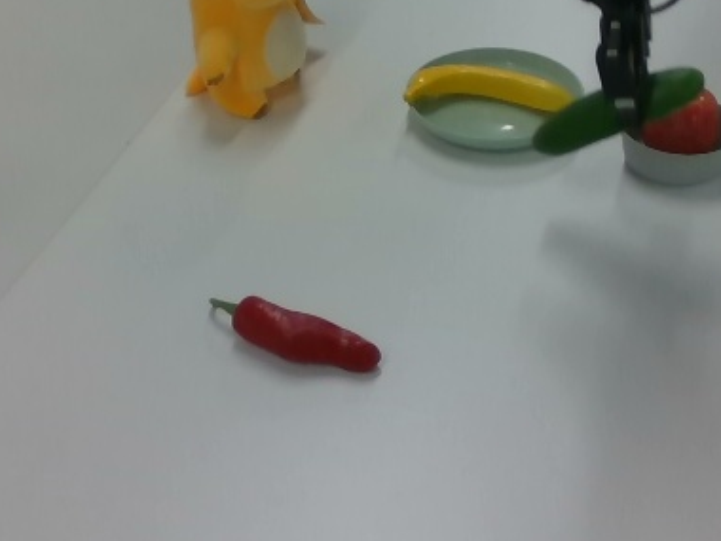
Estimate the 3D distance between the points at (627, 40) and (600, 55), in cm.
3.4
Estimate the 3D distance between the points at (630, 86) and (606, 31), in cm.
5.1
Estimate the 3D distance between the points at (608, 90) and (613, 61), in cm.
3.6
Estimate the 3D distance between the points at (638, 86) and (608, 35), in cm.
6.1
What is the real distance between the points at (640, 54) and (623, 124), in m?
0.07
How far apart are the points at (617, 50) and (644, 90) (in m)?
0.13
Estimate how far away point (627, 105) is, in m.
1.02
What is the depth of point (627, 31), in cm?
96.8
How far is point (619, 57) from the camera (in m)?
0.95
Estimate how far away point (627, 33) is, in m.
0.97
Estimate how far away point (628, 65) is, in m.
0.96
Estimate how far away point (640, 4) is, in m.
1.00
